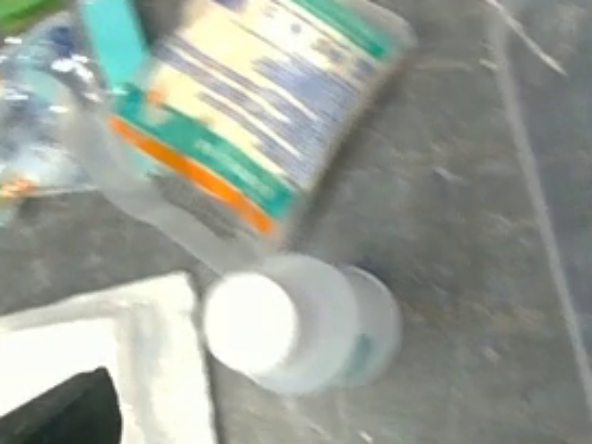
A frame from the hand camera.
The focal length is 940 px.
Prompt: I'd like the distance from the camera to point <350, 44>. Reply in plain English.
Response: Along the camera's viewing axis, point <350, 44> is 35.1cm out.

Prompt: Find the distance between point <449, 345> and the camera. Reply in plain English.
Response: Along the camera's viewing axis, point <449, 345> is 35.0cm out.

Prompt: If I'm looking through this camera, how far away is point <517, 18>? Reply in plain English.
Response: Point <517, 18> has a depth from the camera of 35.7cm.

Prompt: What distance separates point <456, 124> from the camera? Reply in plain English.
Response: Along the camera's viewing axis, point <456, 124> is 36.0cm out.

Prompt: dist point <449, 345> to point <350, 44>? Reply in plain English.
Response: Between point <449, 345> and point <350, 44>, the distance is 11.9cm.

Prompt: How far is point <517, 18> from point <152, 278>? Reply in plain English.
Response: Measured point to point, point <517, 18> and point <152, 278> are 17.8cm apart.

